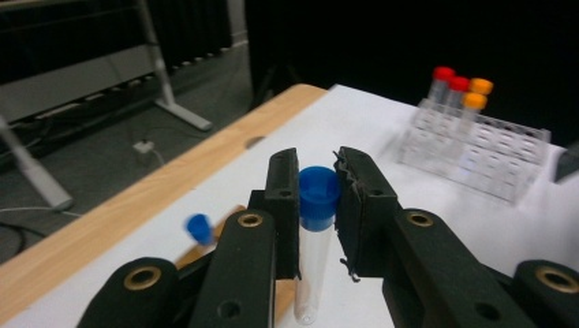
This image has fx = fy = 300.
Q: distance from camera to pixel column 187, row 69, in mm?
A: It's 2310 millimeters away.
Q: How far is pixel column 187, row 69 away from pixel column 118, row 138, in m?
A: approx 0.954 meters
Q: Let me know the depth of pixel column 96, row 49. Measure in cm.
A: 172.0 centimeters.
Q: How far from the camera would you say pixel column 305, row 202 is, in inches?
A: Its depth is about 3.7 inches.
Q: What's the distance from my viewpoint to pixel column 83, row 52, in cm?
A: Looks like 167.7 centimeters.
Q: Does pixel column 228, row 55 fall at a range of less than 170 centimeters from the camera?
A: no
